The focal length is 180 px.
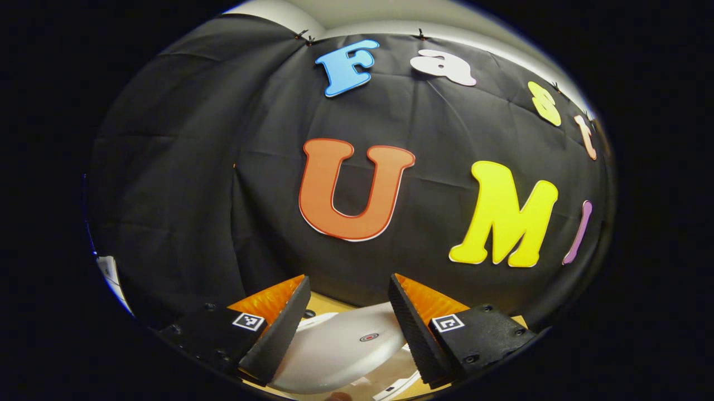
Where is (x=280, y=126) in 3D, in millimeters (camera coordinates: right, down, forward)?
(-237, -281, 471)

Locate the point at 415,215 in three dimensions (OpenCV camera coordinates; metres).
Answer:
(0.142, 0.029, 0.409)

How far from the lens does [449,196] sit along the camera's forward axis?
39.1 centimetres

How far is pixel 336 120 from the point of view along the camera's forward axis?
0.448 meters

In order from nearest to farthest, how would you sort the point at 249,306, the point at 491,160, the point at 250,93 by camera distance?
the point at 249,306 → the point at 491,160 → the point at 250,93

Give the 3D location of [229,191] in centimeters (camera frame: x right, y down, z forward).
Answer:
(-43.6, -5.2, 49.8)

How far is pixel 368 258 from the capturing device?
435mm

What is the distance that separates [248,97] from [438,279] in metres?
0.907

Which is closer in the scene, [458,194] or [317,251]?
[458,194]

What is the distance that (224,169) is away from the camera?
1.538 ft

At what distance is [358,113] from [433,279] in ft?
1.819

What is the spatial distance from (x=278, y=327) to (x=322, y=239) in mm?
396

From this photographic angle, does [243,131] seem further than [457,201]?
Yes

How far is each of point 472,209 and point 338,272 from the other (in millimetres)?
400

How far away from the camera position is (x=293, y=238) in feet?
1.569

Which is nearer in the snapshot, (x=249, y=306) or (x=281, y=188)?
(x=249, y=306)

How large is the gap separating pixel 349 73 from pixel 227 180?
1.913ft

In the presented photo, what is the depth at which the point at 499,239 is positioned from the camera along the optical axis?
35.2 centimetres

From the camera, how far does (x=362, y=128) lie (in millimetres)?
435

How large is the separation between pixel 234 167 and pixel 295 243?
361mm

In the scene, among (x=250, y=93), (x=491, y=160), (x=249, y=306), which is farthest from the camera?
(x=250, y=93)

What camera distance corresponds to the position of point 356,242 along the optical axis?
0.437 meters

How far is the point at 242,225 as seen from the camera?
1.705 feet
